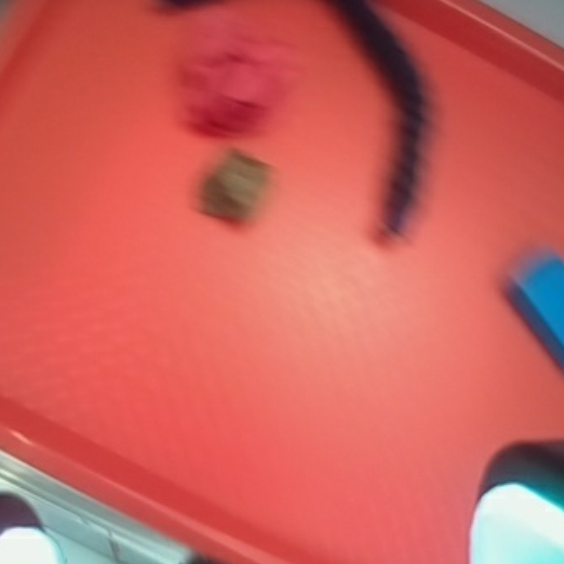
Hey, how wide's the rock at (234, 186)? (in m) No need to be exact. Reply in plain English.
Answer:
To fit around the rock at (234, 186), the fingers should spread 0.03 m.
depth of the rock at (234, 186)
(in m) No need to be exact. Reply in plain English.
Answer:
The distance between the lens and the rock at (234, 186) is 0.25 m.
